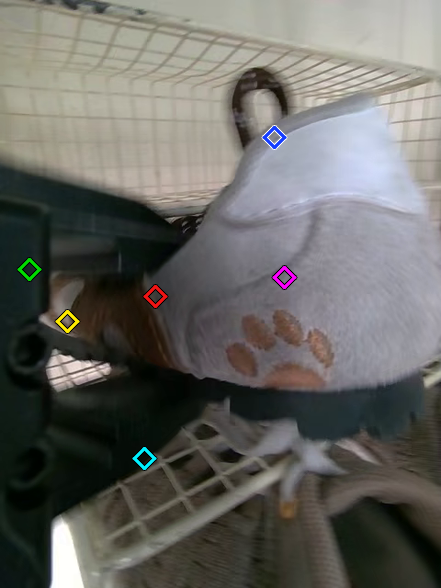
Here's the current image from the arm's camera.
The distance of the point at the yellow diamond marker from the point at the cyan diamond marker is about 0.04 metres.
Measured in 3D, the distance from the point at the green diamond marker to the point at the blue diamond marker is 0.05 metres.
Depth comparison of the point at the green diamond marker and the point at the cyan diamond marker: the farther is the point at the cyan diamond marker.
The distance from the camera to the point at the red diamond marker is 0.07 metres.
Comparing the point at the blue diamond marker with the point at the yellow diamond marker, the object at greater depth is the point at the yellow diamond marker.
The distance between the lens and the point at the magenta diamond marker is 0.06 metres.
